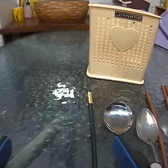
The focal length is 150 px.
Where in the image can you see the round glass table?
(26, 83)

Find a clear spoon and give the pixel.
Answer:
(167, 127)

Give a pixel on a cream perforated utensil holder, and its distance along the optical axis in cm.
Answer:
[123, 46], 28.7 cm

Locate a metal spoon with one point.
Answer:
[147, 127]

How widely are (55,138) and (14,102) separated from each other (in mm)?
111

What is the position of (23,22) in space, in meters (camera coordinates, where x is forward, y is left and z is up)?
(0.950, 0.412, 0.453)

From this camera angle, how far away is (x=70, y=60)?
0.406 m

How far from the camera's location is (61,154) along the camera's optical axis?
0.173 metres

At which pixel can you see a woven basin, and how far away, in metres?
[60,9], 0.817 metres

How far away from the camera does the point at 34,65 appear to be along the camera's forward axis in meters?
0.372

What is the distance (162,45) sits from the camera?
0.824 meters

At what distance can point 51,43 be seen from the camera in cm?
53.1

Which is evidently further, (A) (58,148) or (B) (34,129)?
(B) (34,129)

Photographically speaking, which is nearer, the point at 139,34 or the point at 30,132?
the point at 30,132

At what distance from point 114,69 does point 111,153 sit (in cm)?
18.7

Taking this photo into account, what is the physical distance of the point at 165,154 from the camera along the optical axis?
0.572 ft

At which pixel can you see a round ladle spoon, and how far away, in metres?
[118,117], 0.214 metres

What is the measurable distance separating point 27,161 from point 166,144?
0.200m

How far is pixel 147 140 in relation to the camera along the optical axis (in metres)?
0.200

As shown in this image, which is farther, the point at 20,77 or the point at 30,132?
the point at 20,77

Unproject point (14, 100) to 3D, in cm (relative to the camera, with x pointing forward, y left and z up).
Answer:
(25.3, 12.6, -2.9)

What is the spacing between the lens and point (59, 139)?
19.3cm

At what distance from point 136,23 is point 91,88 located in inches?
6.20
